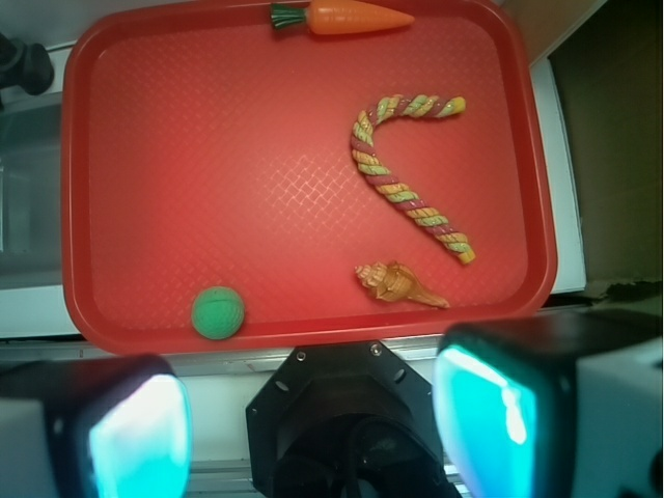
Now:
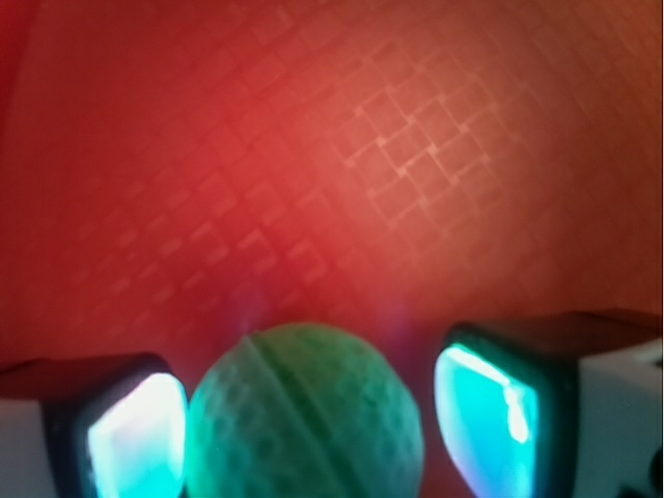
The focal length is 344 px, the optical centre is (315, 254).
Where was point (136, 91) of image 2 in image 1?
[132, 233]
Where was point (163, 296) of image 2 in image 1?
[151, 286]
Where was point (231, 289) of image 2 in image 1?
[170, 280]
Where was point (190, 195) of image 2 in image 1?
[153, 258]
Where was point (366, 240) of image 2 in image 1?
[201, 258]
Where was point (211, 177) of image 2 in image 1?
[158, 252]
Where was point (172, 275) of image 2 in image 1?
[153, 280]
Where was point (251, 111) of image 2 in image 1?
[165, 232]
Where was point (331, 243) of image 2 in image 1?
[193, 261]
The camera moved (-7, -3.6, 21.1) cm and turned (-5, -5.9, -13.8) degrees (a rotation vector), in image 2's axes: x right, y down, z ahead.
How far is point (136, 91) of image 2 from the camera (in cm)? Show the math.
Match in image 1: (132, 233)
Lens distortion: too large to triangulate
Estimated depth ≈ 7.6 cm
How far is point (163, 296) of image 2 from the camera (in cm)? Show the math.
Match in image 1: (151, 286)
Lens distortion: small
Corrected for the turn = (151, 286) rotated by (5, 5.9, 13.8) degrees = (193, 221)
Shift in y = 221 − 296 = -75 px
Pixels from centre = 221 − 254 = -33 px
Depth = (focal length × move down − pixels from centre × move ahead) / shift = (344 × (-3.6) − (-33) × 21.1) / (-75) = (-1238.4 − (-696.3)) / (-75) = -542.1 / (-75) = 7.2 cm
